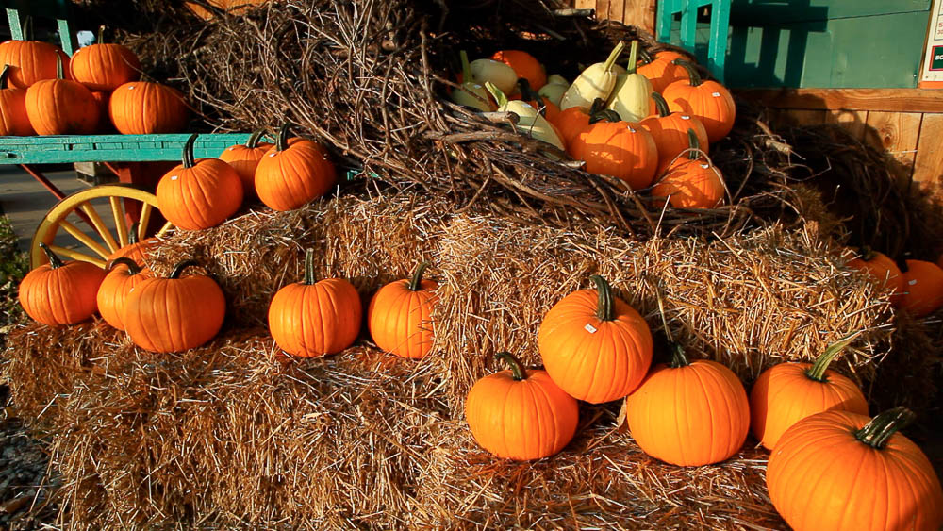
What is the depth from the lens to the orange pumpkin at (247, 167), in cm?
268.8
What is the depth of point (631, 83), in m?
2.531
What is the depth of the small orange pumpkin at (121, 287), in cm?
245.5
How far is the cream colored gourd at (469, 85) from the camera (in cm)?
240.6
